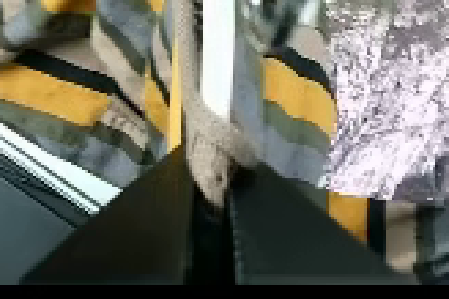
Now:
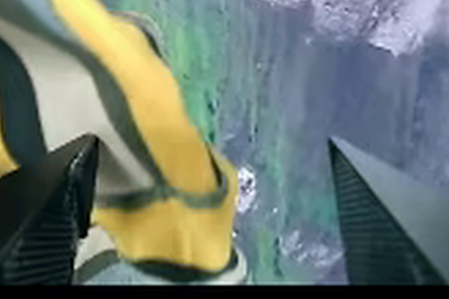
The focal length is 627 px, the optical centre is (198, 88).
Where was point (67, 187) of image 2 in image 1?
on the gripper
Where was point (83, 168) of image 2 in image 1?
on the gripper
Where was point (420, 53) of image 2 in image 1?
out of view
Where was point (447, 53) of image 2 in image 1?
out of view
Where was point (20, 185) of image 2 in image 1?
on the gripper
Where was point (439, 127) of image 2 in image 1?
out of view
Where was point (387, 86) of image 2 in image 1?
out of view
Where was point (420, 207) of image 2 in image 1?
on the gripper
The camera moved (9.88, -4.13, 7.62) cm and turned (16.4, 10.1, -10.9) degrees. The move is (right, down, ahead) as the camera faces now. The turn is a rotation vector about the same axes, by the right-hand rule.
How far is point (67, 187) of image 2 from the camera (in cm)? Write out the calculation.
Same point in image 1: it moves with the camera, so can't triangulate
Depth by eye ~ 14.1 cm
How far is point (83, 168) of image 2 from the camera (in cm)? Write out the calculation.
Same point in image 1: it moves with the camera, so can't triangulate
Depth by eye ~ 15.1 cm
